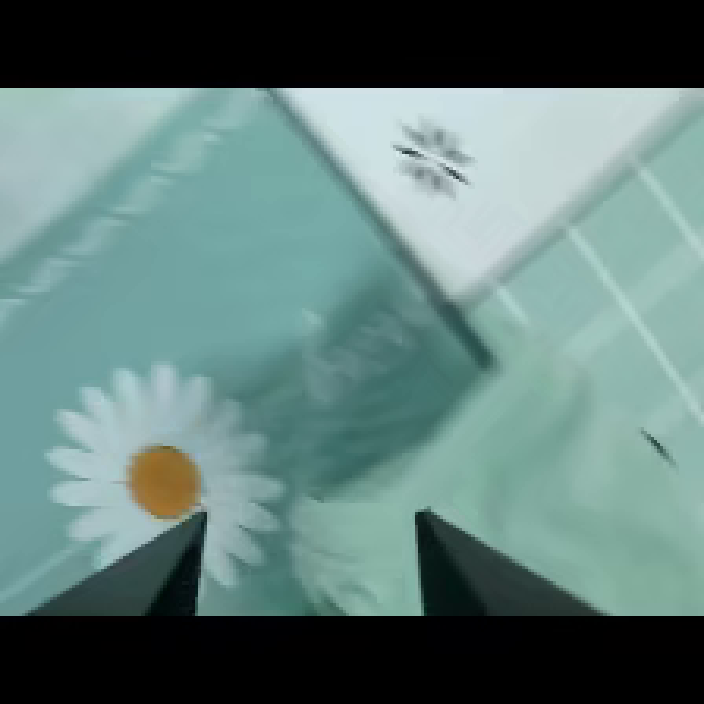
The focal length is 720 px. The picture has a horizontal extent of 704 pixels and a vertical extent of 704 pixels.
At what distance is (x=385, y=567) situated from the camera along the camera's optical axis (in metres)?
0.407

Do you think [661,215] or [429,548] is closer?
[429,548]

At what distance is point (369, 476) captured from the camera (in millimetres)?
405

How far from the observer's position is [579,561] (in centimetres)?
41.3

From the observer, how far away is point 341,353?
0.405 metres

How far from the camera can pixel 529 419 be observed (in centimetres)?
41.1

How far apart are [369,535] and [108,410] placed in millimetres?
162

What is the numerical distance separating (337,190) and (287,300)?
0.068 m

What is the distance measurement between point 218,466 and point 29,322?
0.432 ft

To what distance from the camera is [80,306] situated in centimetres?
40.0

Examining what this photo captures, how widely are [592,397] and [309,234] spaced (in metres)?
0.186

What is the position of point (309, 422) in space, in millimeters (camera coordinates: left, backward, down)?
(-2, -405, 18)

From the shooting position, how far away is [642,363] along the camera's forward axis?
41.3 centimetres

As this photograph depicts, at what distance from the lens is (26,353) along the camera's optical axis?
0.400 metres

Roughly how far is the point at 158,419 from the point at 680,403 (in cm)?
29.6

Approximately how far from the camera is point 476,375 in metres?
0.408

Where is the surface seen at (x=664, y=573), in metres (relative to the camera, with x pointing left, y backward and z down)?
(-0.204, -0.411, 0.104)

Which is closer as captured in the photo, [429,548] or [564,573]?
[429,548]

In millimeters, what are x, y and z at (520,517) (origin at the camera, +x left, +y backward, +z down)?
(-123, -412, 72)

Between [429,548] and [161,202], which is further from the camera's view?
[161,202]

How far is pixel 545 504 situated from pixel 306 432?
0.143m
